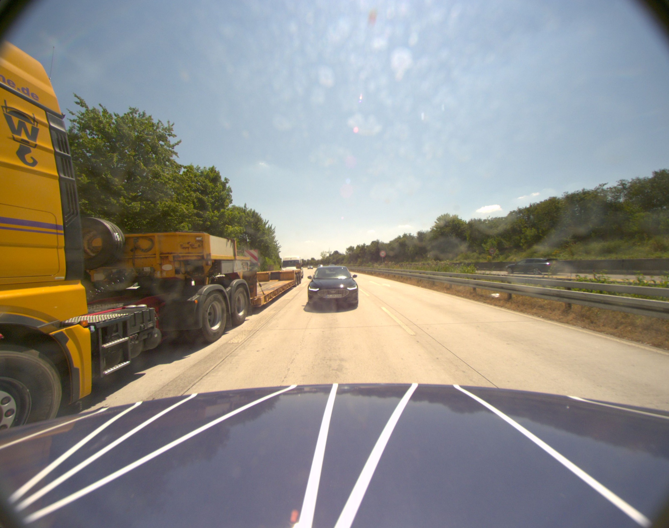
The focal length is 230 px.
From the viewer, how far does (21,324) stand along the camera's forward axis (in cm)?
190

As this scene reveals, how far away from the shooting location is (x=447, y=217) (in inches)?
1768

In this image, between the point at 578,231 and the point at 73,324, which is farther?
the point at 578,231

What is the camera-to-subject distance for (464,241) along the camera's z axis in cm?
4215

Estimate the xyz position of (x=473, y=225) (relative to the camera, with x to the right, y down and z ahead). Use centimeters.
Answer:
(2209, -666, 3772)

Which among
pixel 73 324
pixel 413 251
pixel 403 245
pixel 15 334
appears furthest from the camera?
pixel 403 245

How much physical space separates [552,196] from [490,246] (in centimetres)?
826

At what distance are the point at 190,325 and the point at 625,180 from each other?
33.0 m

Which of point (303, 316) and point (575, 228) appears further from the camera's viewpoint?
point (575, 228)

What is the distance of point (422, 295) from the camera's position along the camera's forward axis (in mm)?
11368

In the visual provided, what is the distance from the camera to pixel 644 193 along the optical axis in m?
19.5

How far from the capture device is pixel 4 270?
1836 mm

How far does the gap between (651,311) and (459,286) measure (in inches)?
254

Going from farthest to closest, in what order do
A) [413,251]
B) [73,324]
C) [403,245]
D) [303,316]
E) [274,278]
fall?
[403,245], [413,251], [274,278], [303,316], [73,324]

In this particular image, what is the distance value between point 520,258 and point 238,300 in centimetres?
3031

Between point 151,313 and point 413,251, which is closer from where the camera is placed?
point 151,313

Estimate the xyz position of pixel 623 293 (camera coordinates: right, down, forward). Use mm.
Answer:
(5949, 548, 4852)

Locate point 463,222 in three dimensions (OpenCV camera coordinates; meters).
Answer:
(23.26, -8.01, 42.84)

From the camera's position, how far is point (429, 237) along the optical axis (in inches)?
2087

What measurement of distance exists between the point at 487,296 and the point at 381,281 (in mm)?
10189

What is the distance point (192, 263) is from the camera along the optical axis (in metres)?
4.49

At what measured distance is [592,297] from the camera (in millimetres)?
6286

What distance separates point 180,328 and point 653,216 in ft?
97.3
